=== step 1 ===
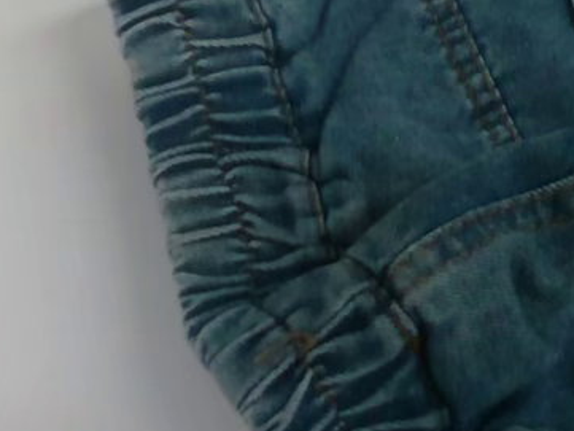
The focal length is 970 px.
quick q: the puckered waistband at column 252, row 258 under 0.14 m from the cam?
Nope

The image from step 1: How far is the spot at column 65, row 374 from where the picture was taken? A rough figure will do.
0.26 m or so.

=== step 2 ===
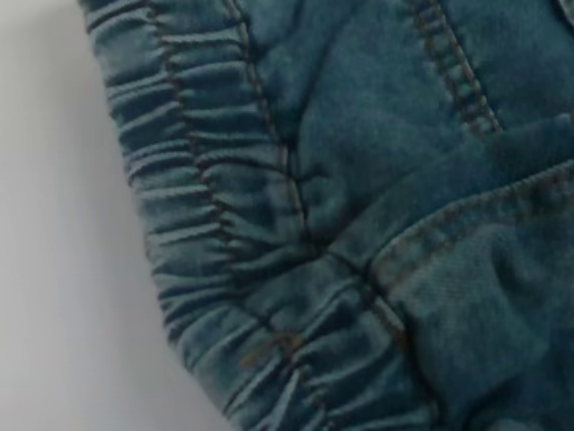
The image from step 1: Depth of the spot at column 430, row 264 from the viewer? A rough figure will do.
The camera is 0.25 m from the spot at column 430, row 264.

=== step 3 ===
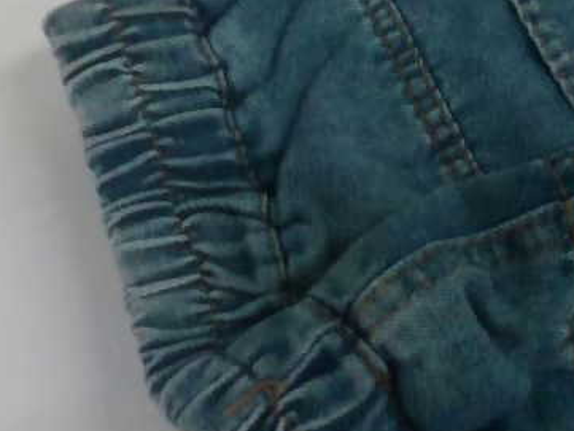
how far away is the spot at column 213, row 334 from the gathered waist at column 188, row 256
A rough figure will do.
Estimated: 0.02 m.

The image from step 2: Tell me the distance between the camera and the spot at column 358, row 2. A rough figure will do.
Maybe 0.28 m.

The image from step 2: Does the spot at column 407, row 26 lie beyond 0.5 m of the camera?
Nope

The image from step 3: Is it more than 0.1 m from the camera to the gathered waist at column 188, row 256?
Yep

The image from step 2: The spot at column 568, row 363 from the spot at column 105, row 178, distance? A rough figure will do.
Around 0.14 m.

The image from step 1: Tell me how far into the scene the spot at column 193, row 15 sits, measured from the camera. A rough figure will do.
The depth is 0.28 m.

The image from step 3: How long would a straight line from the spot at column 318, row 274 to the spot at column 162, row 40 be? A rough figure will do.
The distance is about 0.08 m.

